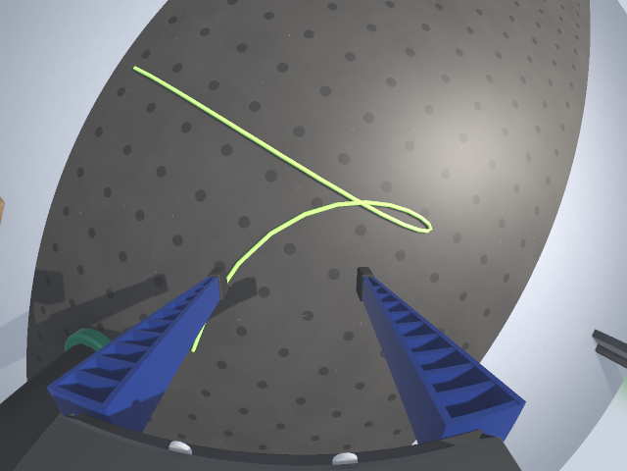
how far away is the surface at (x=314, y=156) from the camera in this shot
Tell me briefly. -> The surface at (x=314, y=156) has a depth from the camera of 0.247 m.
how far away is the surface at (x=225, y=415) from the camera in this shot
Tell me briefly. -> The surface at (x=225, y=415) has a depth from the camera of 0.270 m.
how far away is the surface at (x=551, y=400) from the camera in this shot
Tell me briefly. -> The surface at (x=551, y=400) has a depth from the camera of 1.362 m.
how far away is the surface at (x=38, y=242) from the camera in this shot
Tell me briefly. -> The surface at (x=38, y=242) has a depth from the camera of 0.931 m.
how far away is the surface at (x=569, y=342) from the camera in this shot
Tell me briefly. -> The surface at (x=569, y=342) has a depth from the camera of 1.297 m.
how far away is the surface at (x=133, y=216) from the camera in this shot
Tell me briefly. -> The surface at (x=133, y=216) has a depth from the camera of 0.237 m.
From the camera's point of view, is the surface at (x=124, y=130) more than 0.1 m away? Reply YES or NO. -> YES
